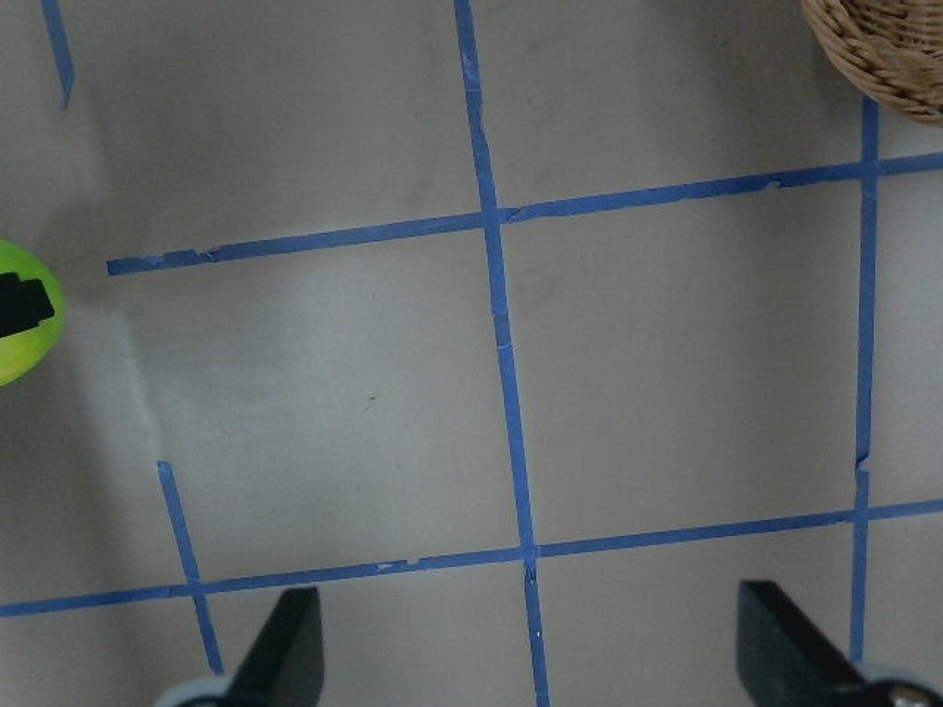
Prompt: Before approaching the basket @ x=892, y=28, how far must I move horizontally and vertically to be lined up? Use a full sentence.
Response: To point right at the basket, I need to shift 226 mm right and 217 mm up.

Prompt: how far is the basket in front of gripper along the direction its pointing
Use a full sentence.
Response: The approach depth from the fingertips to the basket is about 254 mm.

